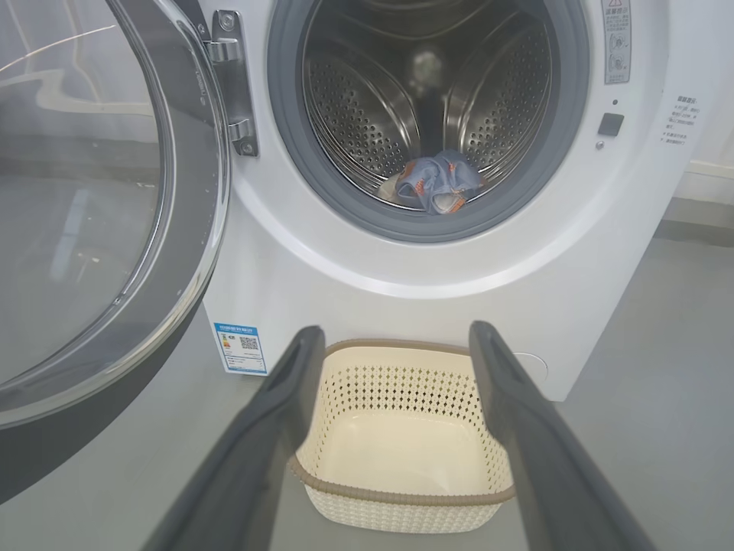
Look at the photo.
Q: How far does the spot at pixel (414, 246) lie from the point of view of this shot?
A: 47.0 cm
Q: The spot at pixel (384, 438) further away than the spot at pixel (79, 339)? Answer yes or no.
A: Yes
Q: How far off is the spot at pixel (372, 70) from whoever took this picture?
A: 61.2 cm
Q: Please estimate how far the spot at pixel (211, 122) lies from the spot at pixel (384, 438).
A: 48.1 cm
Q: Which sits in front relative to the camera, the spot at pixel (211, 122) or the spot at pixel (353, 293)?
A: The spot at pixel (211, 122)
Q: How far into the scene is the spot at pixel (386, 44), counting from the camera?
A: 58.9 cm
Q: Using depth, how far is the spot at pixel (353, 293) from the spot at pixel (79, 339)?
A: 29.2 cm
